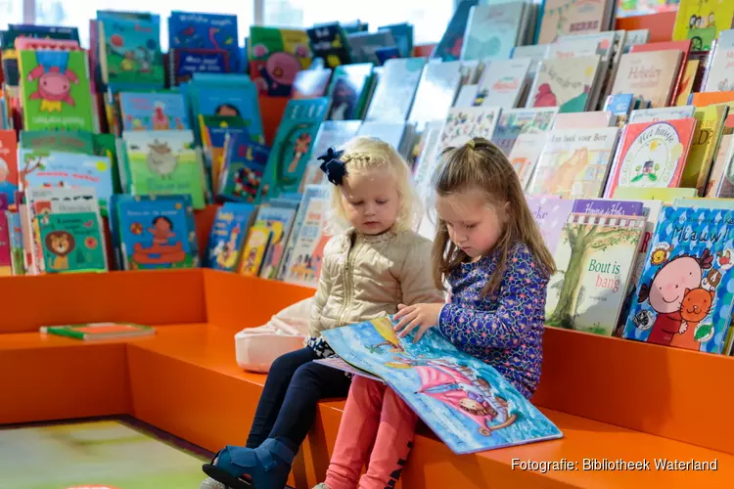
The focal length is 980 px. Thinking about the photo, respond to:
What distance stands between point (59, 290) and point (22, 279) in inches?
6.8

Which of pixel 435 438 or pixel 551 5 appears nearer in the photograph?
pixel 435 438

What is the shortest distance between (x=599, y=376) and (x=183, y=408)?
1.65 metres

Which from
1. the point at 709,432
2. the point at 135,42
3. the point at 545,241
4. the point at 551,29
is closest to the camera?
the point at 709,432

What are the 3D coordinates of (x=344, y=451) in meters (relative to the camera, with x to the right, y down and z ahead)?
(-0.06, 0.56, 2.63)

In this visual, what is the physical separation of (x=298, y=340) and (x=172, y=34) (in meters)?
2.55

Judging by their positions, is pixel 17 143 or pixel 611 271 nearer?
pixel 611 271

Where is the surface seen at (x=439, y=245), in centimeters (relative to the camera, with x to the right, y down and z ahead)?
(22, 0, 289)

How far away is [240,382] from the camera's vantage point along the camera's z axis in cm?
333

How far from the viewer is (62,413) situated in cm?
401

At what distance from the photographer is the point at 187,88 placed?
5.28m

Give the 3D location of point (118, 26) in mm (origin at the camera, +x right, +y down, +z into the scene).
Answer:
(-1323, -1161, 5223)

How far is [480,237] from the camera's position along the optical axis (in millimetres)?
2693

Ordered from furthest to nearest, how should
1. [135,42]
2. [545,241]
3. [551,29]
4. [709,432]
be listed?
1. [135,42]
2. [551,29]
3. [545,241]
4. [709,432]

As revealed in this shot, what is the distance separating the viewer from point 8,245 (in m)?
4.49

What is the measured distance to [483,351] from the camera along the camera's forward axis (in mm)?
2717

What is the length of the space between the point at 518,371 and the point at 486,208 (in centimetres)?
45

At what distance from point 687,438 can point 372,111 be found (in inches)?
98.3

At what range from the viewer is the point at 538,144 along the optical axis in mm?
3568

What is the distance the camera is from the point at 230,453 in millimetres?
2766

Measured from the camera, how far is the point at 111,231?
15.6ft

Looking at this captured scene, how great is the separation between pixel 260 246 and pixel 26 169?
3.96 feet

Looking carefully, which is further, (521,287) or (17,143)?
(17,143)
